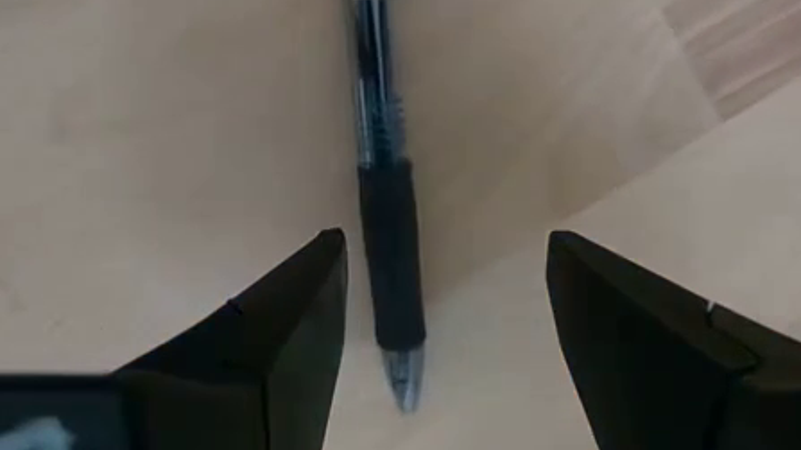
The pen at pixel (373, 97): nearer than 2 inches to the end effector's fingertips?
Yep
